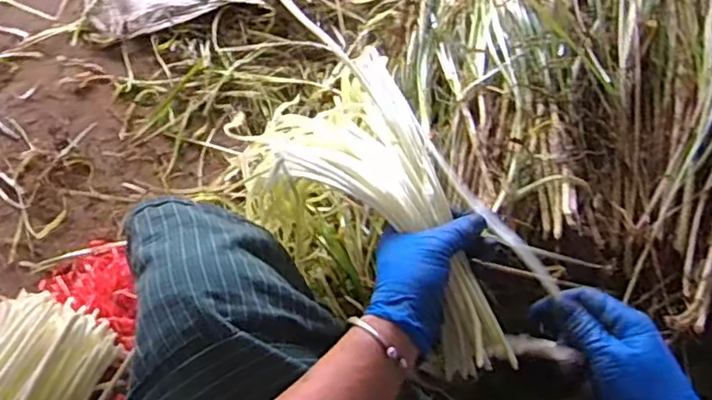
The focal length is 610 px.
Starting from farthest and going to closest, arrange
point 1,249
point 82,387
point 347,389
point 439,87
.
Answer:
point 1,249 > point 439,87 > point 82,387 > point 347,389

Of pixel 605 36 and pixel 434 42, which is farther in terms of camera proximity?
pixel 434 42

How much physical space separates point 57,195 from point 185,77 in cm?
27.0

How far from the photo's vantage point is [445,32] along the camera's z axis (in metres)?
0.797

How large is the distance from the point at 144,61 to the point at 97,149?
0.563 feet

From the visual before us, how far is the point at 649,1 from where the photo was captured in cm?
63.9

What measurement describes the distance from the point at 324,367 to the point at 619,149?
1.285ft

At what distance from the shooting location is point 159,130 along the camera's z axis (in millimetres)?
966

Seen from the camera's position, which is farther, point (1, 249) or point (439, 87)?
point (1, 249)

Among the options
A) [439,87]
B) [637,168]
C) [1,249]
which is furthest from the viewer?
[1,249]

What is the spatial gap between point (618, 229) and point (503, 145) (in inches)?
5.51

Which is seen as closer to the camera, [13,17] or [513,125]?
[513,125]

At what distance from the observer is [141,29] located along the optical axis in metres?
1.031

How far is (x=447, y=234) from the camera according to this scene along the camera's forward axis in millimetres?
461

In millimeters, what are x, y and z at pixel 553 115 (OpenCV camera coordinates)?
(206, -88, 642)

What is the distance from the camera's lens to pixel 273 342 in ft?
1.501

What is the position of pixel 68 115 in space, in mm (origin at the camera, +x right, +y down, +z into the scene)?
(-458, -134, 975)

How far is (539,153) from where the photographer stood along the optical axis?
63.1cm

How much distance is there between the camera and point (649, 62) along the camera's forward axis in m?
0.623

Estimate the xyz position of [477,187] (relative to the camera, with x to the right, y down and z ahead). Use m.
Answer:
(0.127, -0.013, 0.644)

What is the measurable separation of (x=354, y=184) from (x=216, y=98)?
1.879 ft

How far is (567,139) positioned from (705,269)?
0.174m

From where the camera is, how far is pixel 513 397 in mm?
755
